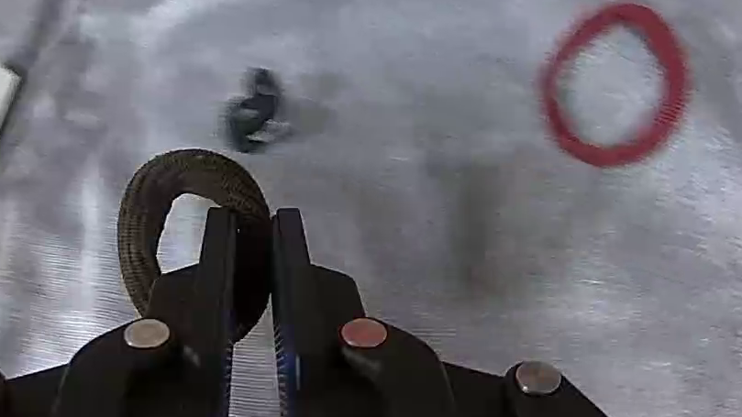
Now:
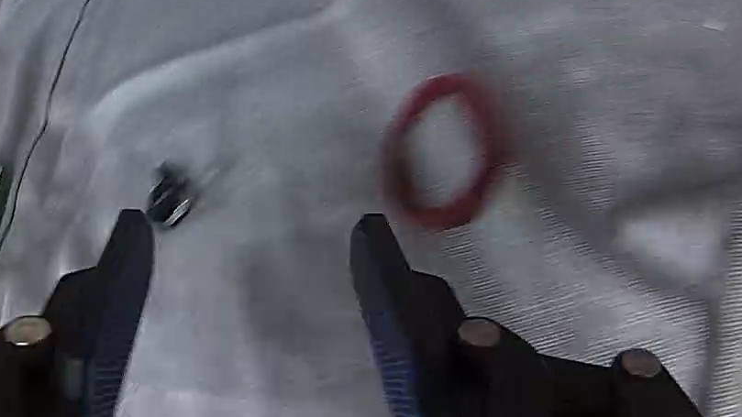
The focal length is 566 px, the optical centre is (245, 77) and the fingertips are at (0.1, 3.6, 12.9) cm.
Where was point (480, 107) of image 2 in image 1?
[662, 41]
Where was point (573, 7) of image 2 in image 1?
out of view
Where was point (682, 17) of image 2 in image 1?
out of view
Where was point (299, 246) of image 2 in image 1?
[430, 178]
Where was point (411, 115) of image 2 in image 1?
[575, 42]
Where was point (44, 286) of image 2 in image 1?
[64, 212]
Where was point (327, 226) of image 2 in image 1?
[465, 158]
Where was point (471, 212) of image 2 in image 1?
[652, 148]
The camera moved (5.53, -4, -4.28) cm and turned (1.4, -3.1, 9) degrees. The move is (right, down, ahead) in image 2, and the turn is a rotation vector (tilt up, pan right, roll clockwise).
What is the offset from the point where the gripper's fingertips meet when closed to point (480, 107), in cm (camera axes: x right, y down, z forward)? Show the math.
In image 1: (662, 41)
Lens distortion: too large to triangulate
Estimated depth ≈ 19.9 cm
Right of the camera ≈ 8.8 cm
Down from the camera ≈ 1.2 cm
Offset = (right, down, depth) − fingertips = (8.8, 1.2, 19.9) − (0.1, 3.6, 12.9) = (8.7, -2.4, 7.0) cm
Between the fingers? no
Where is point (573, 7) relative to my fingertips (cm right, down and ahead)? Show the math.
In image 1: out of view, so can't triangulate
Estimated depth ≈ 20.1 cm
Right of the camera ≈ 13.4 cm
Down from the camera ≈ -2.8 cm
Offset = (right, down, depth) − fingertips = (13.4, -2.8, 20.1) − (0.1, 3.6, 12.9) = (13.3, -6.4, 7.2) cm
Between the fingers? no
